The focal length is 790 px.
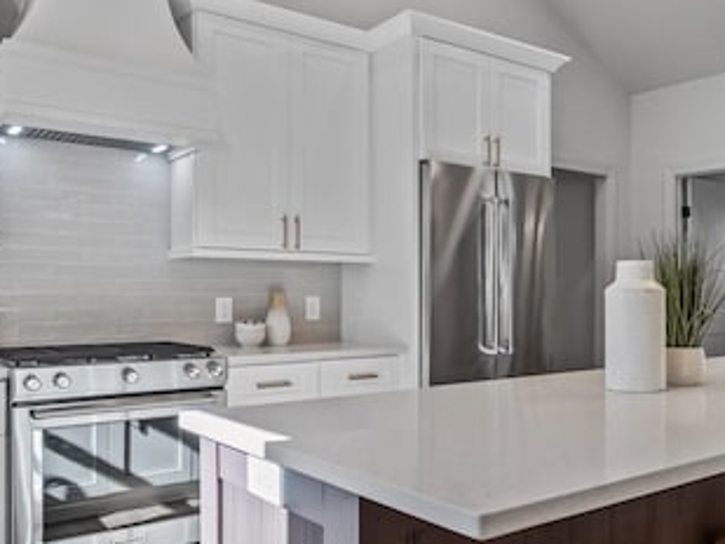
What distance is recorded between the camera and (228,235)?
143 inches

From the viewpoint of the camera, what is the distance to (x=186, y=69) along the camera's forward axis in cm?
343

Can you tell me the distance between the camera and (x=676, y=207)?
18.2 ft

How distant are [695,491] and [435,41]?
2.84m

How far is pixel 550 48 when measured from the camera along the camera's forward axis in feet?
17.6

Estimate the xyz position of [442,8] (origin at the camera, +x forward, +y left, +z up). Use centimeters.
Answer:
(485, -50, 160)

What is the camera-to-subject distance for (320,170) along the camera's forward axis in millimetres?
3924

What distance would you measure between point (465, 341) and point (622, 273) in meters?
2.08

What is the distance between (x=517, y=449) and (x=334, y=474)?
31cm

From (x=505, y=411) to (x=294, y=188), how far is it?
239cm

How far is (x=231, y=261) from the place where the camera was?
4.01m

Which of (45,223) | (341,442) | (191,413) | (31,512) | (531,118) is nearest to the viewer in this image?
(341,442)

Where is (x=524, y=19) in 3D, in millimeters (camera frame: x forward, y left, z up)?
(5229, -1087, 1671)

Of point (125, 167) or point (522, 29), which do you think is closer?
point (125, 167)

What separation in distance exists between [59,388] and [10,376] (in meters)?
0.16

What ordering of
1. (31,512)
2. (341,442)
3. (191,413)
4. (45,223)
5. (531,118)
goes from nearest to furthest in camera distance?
(341,442) < (191,413) < (31,512) < (45,223) < (531,118)

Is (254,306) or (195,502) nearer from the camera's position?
(195,502)

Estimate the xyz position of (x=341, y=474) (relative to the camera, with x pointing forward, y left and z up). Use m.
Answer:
(1.09, 0.03, -0.28)

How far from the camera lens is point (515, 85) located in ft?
14.3

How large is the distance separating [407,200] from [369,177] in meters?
0.33

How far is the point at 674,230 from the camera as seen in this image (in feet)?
18.2

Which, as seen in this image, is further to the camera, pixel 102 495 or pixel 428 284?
pixel 428 284

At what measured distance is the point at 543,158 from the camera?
4.48 meters
